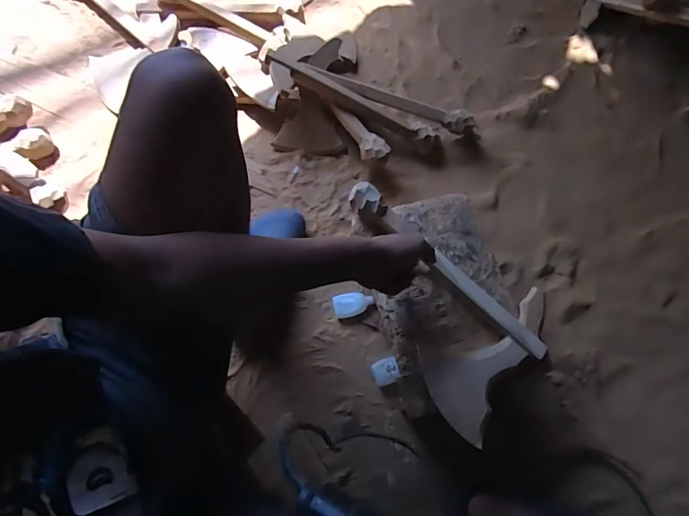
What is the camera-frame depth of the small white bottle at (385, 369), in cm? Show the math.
Edge pixels: (372, 376), (398, 366)
Physical span across the view ≈ 5.1 cm
Span in pixels = √((398 - 372)² + (376 - 366)²) = 28 px
Focal length ≈ 430 px
Depth = focal length × physical span / span in pixels = 430 × 5.1 / 28 = 78.3 cm
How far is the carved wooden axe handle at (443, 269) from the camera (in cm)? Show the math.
Edge pixels: (352, 187), (540, 359)
Physical span across the view ≈ 38.9 cm
Span in pixels = √((540 - 352)² + (359 - 187)²) = 255 px
Depth = focal length × physical span / span in pixels = 430 × 38.9 / 255 = 65.6 cm
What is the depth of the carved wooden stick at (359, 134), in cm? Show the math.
Edge pixels: (329, 106), (388, 155)
Physical span across the view ≈ 16.0 cm
Span in pixels = √((388 - 329)² + (155 - 106)²) = 77 px
Depth = focal length × physical span / span in pixels = 430 × 16.0 / 77 = 89.4 cm
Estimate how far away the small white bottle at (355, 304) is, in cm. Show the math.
Edge pixels: (333, 309), (373, 299)
Physical span across the view ≈ 8.1 cm
Span in pixels = √((373 - 333)² + (309 - 299)²) = 41 px
Depth = focal length × physical span / span in pixels = 430 × 8.1 / 41 = 85.0 cm
